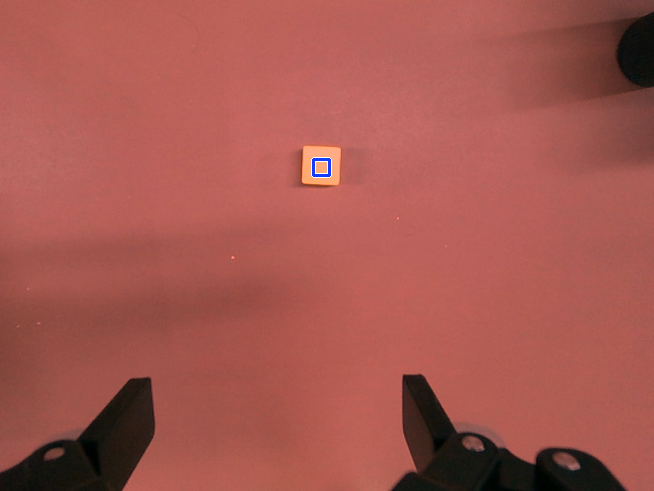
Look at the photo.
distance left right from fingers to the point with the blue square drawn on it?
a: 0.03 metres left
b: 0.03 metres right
b: 0.03 metres right
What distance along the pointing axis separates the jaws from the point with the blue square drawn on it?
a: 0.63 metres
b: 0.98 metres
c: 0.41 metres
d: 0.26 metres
c: 0.41 metres
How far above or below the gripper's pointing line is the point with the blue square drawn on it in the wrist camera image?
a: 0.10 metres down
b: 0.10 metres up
b: 0.10 metres up
